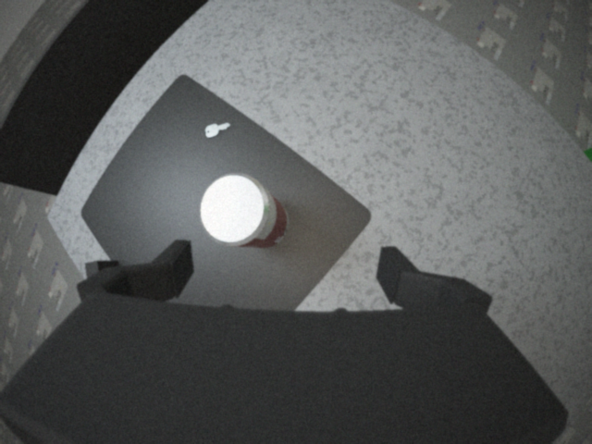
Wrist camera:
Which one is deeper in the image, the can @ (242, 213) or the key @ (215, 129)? The key.
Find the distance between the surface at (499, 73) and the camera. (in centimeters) ~33.9 centimeters.
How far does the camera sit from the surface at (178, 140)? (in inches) ~15.4 inches.
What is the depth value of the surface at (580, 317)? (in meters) ~0.278 meters.
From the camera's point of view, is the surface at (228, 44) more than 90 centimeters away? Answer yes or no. No.
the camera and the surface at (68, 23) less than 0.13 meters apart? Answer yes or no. No.
